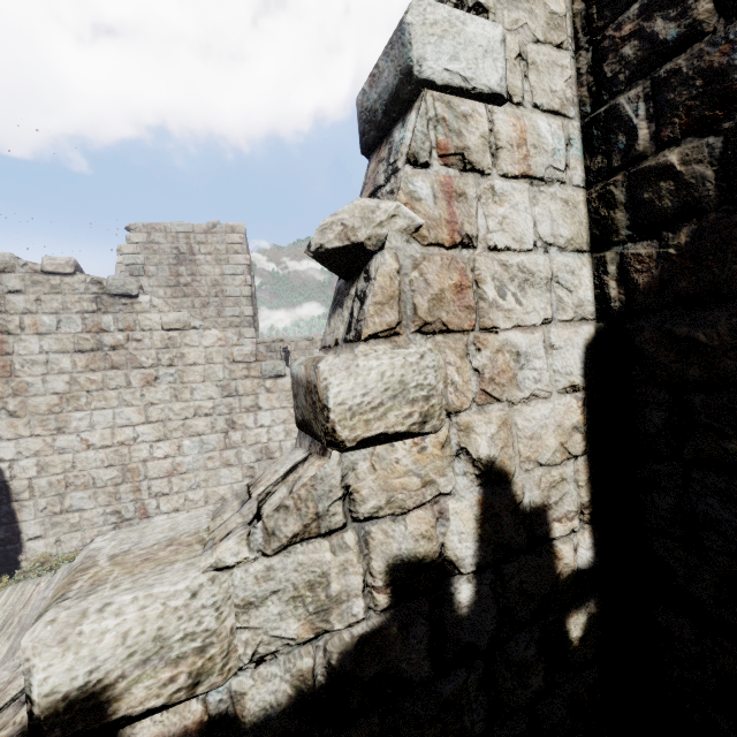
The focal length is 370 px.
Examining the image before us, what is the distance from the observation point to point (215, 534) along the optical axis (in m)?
1.83

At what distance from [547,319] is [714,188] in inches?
41.1

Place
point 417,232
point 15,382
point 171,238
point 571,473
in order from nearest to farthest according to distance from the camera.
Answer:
point 417,232 → point 571,473 → point 15,382 → point 171,238

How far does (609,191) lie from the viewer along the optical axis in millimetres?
2488

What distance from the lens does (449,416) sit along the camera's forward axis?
210 centimetres

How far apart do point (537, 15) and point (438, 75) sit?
111 cm

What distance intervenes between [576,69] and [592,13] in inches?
12.0

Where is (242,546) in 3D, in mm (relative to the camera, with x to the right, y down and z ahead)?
(-555, 784, 1623)

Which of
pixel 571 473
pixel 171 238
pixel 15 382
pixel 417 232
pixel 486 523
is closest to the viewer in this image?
pixel 417 232

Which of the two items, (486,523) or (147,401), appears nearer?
(486,523)

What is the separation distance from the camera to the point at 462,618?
6.88 feet

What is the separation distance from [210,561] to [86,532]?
10.0 metres

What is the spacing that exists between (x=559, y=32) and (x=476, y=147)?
1.25 m

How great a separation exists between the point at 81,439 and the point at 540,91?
10914 millimetres

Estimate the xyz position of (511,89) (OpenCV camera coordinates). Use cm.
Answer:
(92, -180, 237)

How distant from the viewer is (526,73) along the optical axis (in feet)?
7.98

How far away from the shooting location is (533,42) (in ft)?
8.08

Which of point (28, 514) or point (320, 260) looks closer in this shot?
point (320, 260)

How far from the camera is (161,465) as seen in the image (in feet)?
31.3

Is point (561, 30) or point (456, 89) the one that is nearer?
point (456, 89)

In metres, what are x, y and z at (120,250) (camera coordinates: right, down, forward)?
(-9.22, -4.39, 13.70)

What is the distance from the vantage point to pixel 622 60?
235 cm

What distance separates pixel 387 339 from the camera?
1.95 meters
